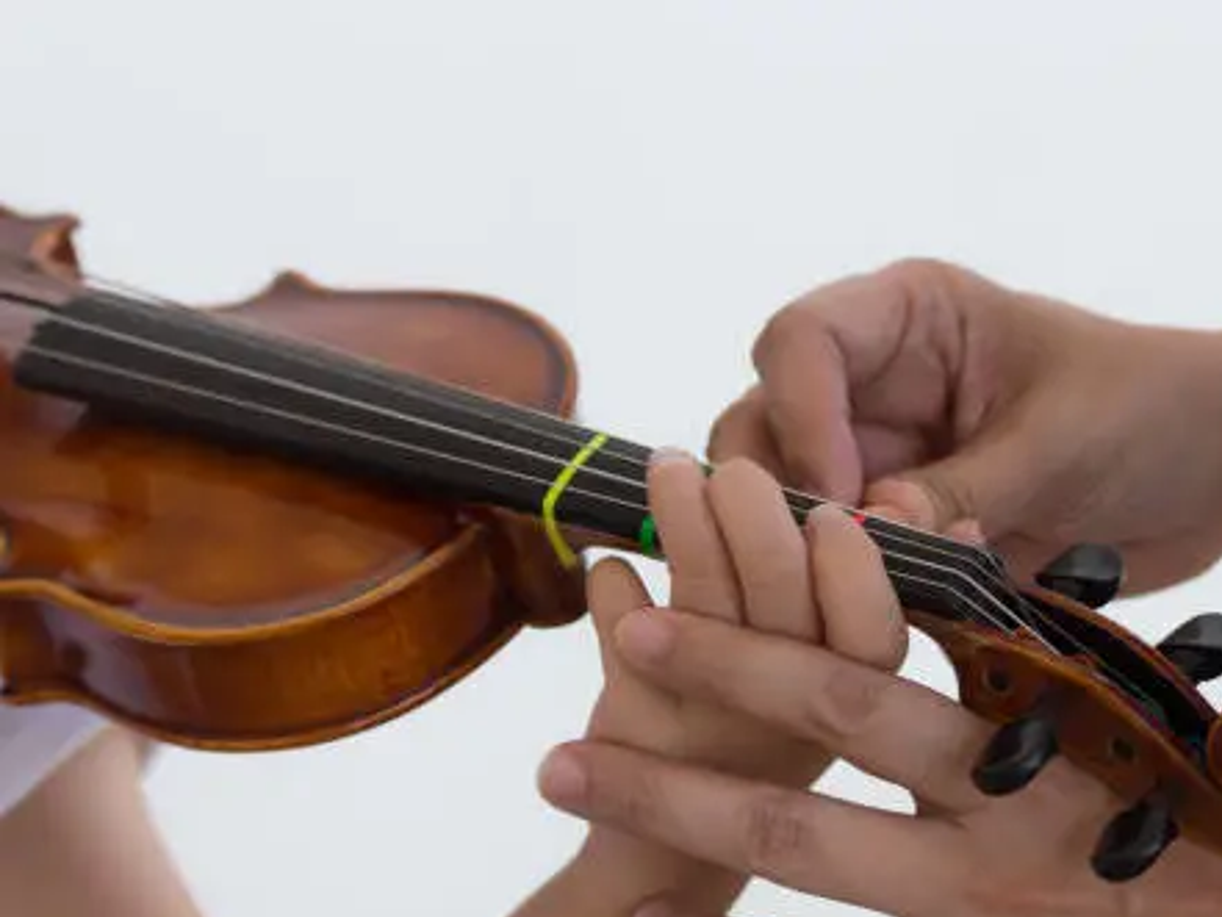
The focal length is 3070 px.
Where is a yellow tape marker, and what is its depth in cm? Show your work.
Position in the image: (555, 500)
Edges: (561, 563), (597, 433)
Size in the image = sqrt((597 - 561)^2 + (563 - 433)^2) = 135 px
True size ≈ 2.9 cm
Depth = focal length * true size / size in the image = 3070 * 2.9 / 135 = 65.9 cm
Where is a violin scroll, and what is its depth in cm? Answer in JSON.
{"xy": [1170, 738], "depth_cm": 60.6}
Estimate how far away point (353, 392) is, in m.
0.69
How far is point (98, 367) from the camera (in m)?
0.69
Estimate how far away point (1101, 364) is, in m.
0.77
